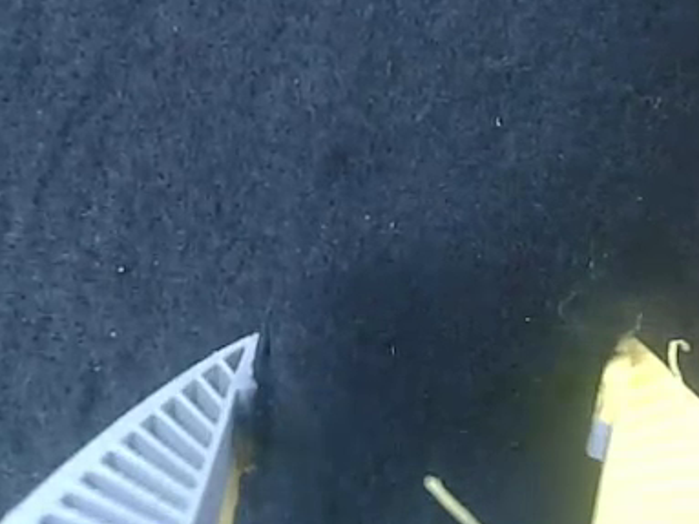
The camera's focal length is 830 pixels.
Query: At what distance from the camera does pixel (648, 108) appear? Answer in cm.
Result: 16
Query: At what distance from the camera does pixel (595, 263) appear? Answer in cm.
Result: 16
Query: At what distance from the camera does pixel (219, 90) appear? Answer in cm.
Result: 15
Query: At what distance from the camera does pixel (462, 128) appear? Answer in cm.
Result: 16
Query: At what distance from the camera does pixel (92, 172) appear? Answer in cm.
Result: 15
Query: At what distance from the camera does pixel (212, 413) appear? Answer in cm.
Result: 12
